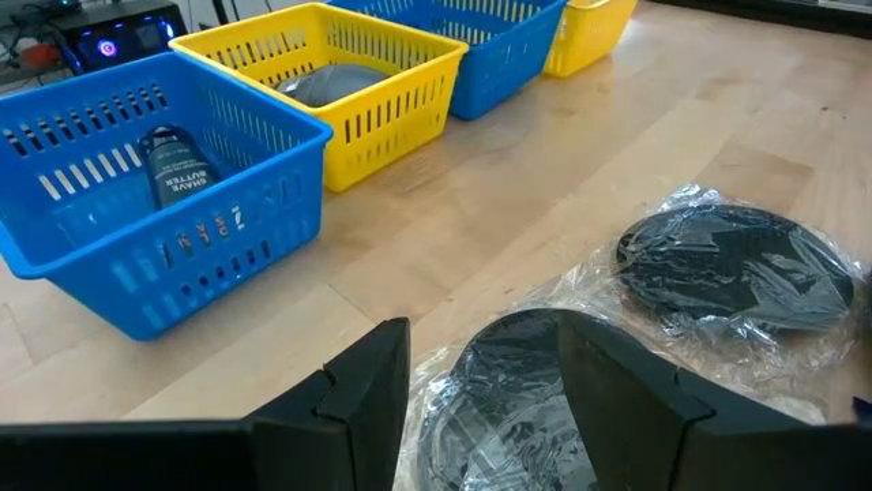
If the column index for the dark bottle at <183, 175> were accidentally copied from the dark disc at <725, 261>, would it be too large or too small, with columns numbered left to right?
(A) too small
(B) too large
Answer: B
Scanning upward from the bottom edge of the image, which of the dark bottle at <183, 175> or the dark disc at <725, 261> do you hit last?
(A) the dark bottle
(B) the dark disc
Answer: A
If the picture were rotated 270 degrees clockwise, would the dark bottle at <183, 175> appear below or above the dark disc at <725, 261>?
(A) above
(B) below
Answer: B
